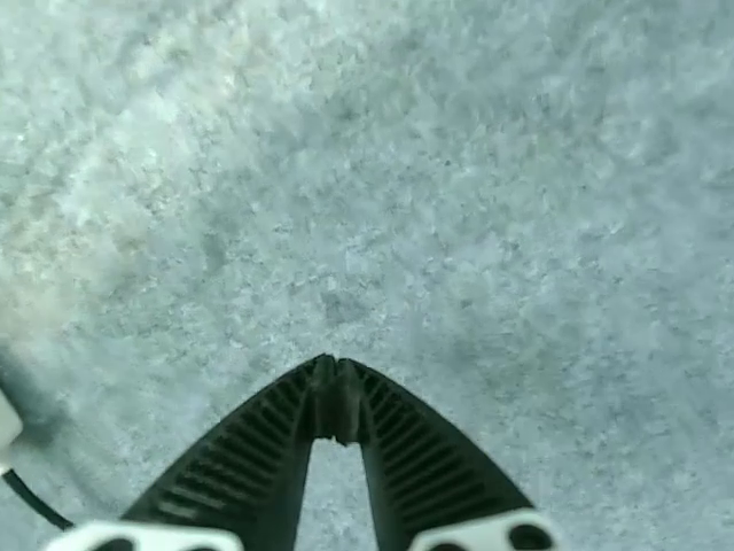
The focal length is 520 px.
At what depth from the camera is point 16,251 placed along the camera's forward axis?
0.139 meters

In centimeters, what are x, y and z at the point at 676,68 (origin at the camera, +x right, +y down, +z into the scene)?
(6.9, -4.8, 12.1)

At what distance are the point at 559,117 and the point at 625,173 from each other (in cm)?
2.3

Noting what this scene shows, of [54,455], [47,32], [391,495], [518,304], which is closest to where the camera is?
[391,495]

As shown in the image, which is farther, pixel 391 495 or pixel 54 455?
pixel 54 455

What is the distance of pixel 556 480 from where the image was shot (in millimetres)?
175

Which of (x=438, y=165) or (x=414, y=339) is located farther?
(x=414, y=339)

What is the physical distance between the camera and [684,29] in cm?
11.7

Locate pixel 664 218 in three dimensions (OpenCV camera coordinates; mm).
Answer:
(75, -15, 136)

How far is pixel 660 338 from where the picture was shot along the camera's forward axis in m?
0.152

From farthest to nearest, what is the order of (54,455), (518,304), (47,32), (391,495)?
1. (54,455)
2. (518,304)
3. (47,32)
4. (391,495)

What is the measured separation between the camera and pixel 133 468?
172mm

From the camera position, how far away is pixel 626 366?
15.6 cm

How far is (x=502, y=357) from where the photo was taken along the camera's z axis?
15.4 centimetres

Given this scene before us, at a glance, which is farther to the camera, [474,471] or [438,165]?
[438,165]

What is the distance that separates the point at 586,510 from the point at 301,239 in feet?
0.452

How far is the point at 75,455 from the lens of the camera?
16.9 cm

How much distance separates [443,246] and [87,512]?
15.6 centimetres

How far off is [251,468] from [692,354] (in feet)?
0.437

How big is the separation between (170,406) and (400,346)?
7.5cm

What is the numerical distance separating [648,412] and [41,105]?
189 millimetres

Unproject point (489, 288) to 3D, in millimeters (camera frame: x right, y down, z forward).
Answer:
(31, 3, 145)

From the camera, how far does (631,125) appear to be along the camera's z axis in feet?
0.414
